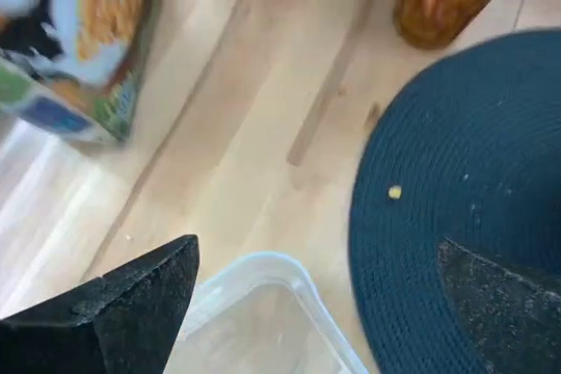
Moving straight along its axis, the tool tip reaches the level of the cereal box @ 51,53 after 9.6cm.
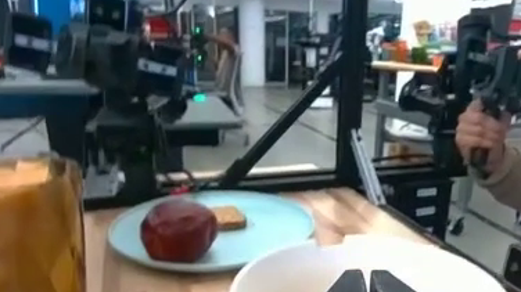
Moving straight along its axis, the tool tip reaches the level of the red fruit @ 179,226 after 35.8cm.
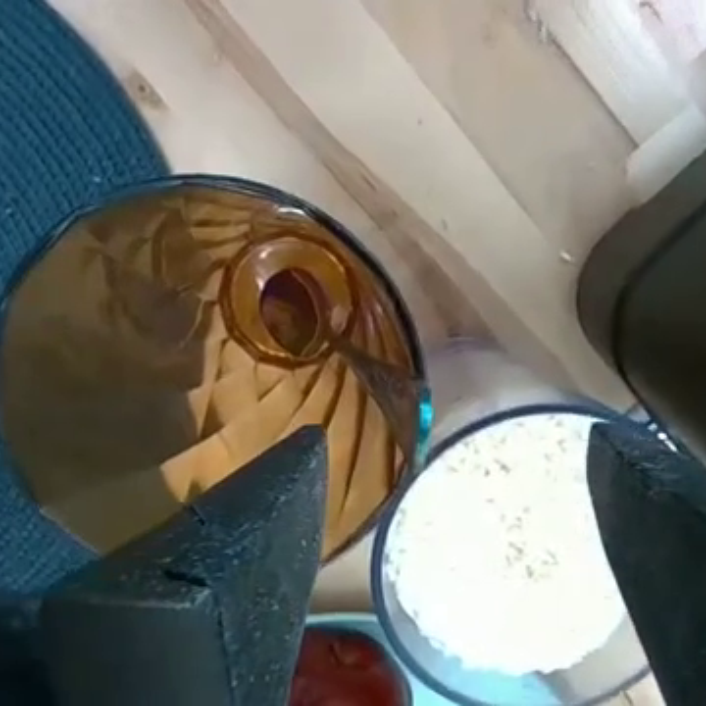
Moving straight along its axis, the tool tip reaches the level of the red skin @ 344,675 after 11.6cm.
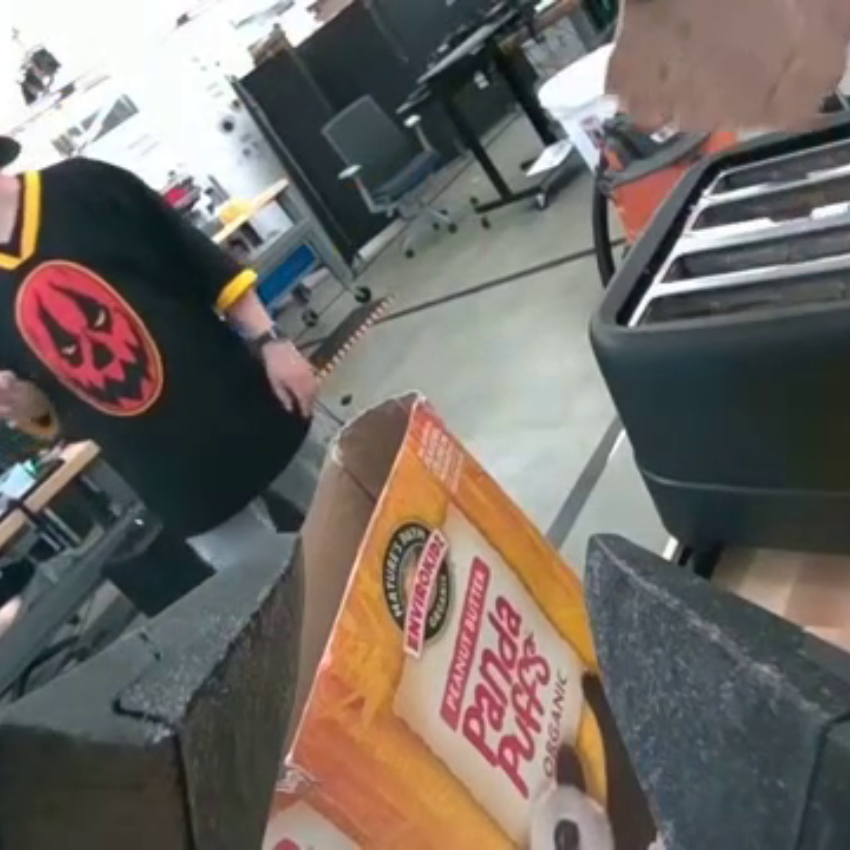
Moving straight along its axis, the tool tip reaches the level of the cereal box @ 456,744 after 9.1cm.
